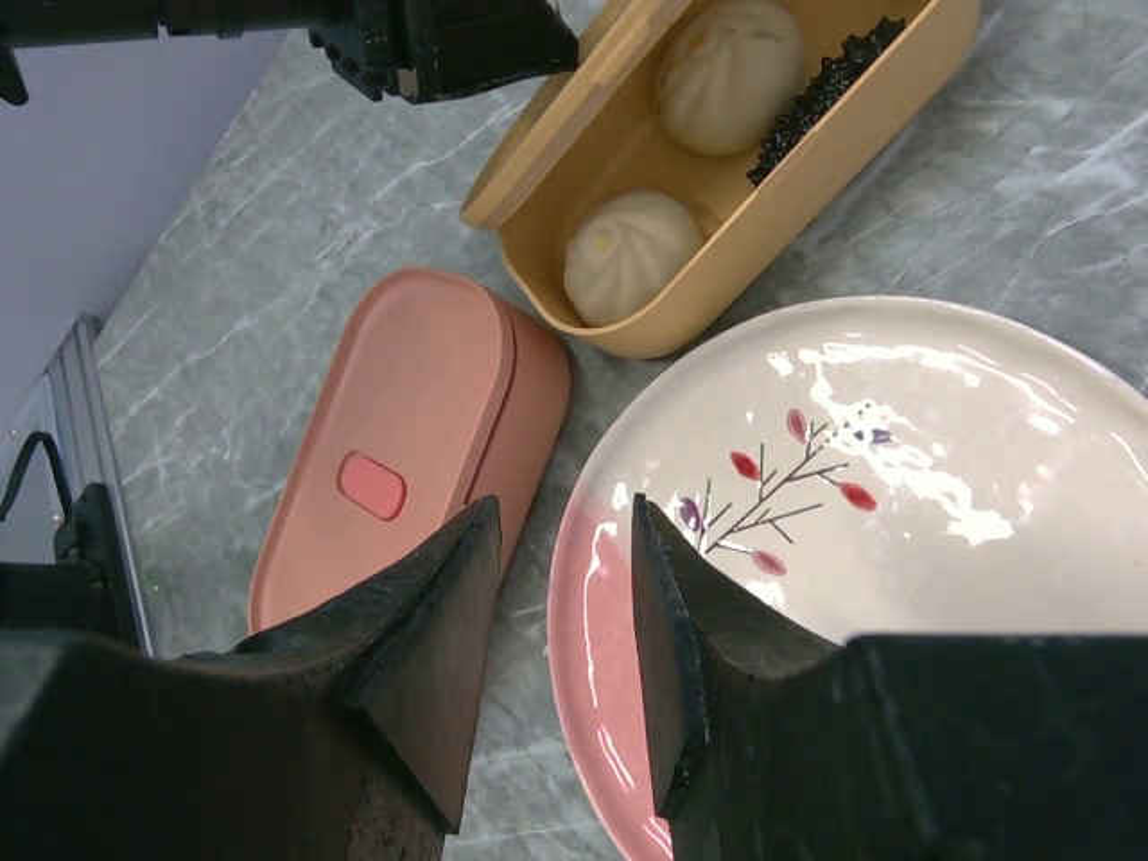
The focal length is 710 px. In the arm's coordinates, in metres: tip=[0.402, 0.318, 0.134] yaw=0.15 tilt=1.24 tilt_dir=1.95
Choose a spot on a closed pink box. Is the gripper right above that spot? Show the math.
Closed pink box: at (404, 474)
Spot straight below the gripper: (760, 562)
Error right in the image ≈ -0.131 m
Error up in the image ≈ 0.039 m
Image right, in the arm's axes = (cos(yaw), sin(yaw)) = (cos(0.15), sin(0.15)) = (0.989, 0.149)
Image up, in the arm's axes = (-sin(yaw), cos(yaw)) = (-0.149, 0.989)
Move = error right × image right + error up × image up = -0.131 × (0.989, 0.149) + 0.039 × (-0.149, 0.989) = (-0.135, 0.019) m
Target = tip + move = (0.402, 0.318) + (-0.135, 0.019) = (0.267, 0.337) m
Length of the move = √((-0.135)² + 0.019²) = 0.136 m
Lined up (within 0.02 m)? 0.136 ≥ 0.02, so no
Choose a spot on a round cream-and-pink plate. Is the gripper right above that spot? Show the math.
Round cream-and-pink plate: at (933, 522)
Spot straight below the gripper: (760, 562)
Error right in the image ≈ 0.055 m
Error up in the image ≈ 0.009 m
Image right, in the arm's axes = (cos(yaw), sin(yaw)) = (cos(0.15), sin(0.15)) = (0.989, 0.149)
Image up, in the arm's axes = (-sin(yaw), cos(yaw)) = (-0.149, 0.989)
Move = error right × image right + error up × image up = 0.055 × (0.989, 0.149) + 0.009 × (-0.149, 0.989) = (0.053, 0.017) m
Target = tip + move = (0.402, 0.318) + (0.053, 0.017) = (0.455, 0.335) m
Length of the move = √(0.053² + 0.017²) = 0.056 m
Lined up (within 0.02 m)? 0.056 ≥ 0.02, so no
